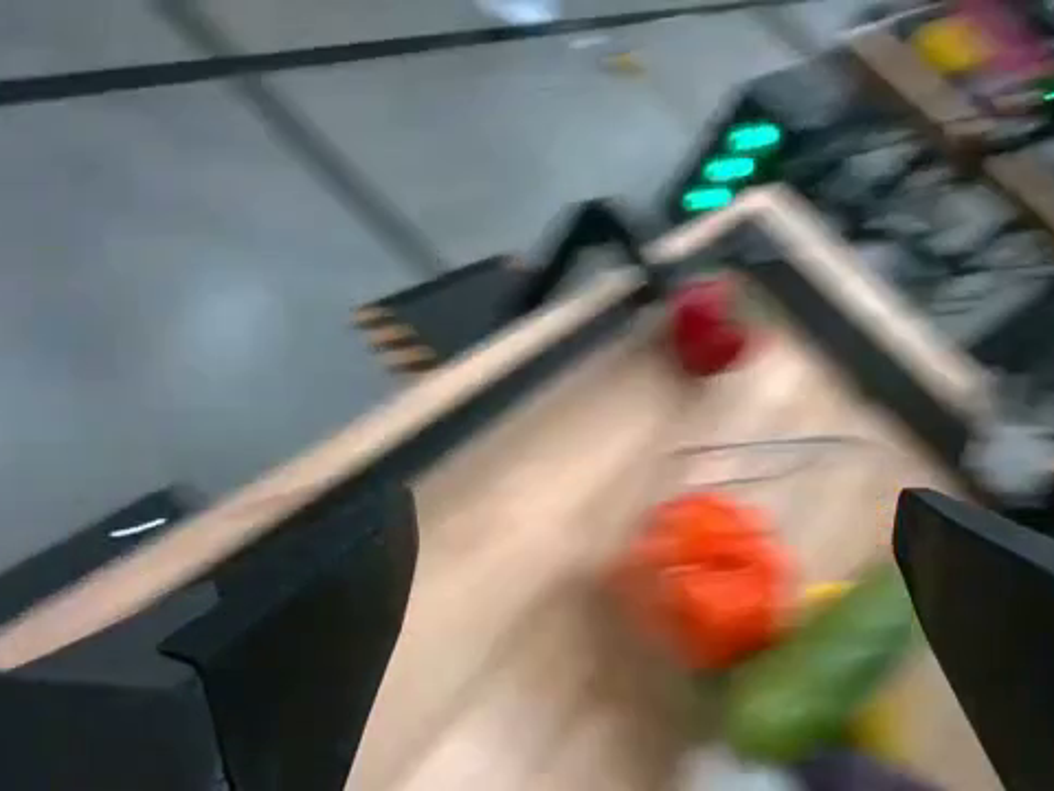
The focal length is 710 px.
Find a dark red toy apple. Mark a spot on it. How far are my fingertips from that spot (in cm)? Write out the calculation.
Where the fingertips would meet: pixel (665, 526), depth ≈ 11.0 cm
Dark red toy apple: pixel (710, 330), depth ≈ 48.5 cm
Ahead = object depth - fingertip depth = 48.5 - 11.0 = 37.5 cm
Right of the fingertips ≈ 6.5 cm
Down from the fingertips ≈ -6.7 cm
Straight-line distance = √(ahead² + right² + down²) = √(37.5² + 6.5² + (-6.7)²) = 38.6 cm
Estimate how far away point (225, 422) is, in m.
1.22
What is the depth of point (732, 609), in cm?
30.2
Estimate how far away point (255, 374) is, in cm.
129.9
